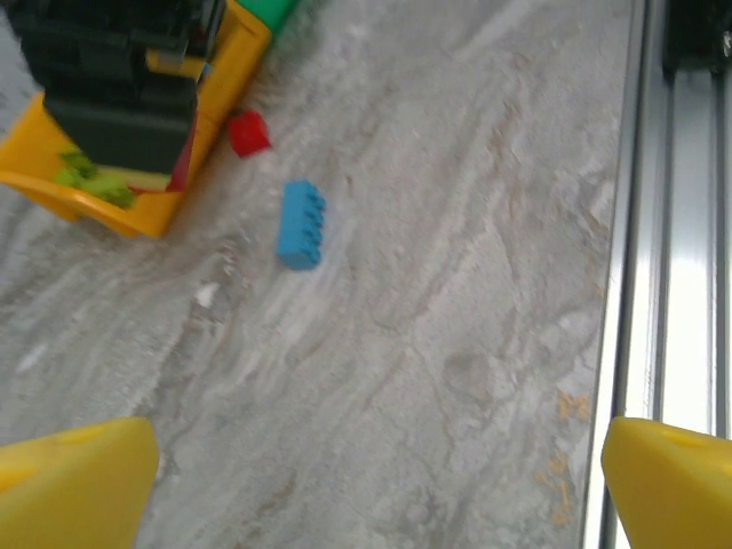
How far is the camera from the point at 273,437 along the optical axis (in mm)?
301

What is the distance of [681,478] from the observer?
0.230 ft

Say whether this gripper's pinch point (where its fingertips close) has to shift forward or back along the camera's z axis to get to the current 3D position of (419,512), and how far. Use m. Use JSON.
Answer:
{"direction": "forward", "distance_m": 0.164}

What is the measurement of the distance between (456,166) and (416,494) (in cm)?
23.4

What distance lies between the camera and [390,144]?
1.236 feet

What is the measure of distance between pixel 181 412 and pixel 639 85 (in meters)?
0.425

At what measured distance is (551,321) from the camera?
280 mm

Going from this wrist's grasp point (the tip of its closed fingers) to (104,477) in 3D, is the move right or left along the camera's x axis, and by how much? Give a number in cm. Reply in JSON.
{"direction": "left", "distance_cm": 4.8}

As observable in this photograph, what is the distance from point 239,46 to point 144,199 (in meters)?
0.179

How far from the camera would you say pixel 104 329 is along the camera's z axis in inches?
15.15

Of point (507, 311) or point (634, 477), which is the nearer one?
point (634, 477)

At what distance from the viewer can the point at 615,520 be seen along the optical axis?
0.760 feet

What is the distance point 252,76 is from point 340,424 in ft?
1.217

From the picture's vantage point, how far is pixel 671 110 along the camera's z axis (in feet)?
1.051

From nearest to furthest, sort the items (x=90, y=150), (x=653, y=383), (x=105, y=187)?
(x=90, y=150)
(x=653, y=383)
(x=105, y=187)

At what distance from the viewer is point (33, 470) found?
6.9 cm

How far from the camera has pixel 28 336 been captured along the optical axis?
0.409 meters

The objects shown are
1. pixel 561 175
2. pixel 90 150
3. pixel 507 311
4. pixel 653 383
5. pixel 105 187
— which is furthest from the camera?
pixel 105 187

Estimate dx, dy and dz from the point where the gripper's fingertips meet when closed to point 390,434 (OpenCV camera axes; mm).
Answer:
(11, 64, 187)

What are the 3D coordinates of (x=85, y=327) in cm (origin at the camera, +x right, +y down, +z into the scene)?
(-25.3, 4.6, 39.3)

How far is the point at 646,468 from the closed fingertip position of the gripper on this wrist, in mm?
50

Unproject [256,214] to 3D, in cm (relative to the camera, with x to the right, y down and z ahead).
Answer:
(-9.9, -5.3, 38.8)

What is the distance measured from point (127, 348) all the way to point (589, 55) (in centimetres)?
44.5

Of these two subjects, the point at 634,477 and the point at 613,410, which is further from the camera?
the point at 613,410

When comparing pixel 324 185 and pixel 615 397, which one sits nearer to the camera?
pixel 615 397

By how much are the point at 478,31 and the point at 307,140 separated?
0.602ft

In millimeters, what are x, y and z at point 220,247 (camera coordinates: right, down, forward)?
(-130, -24, 385)
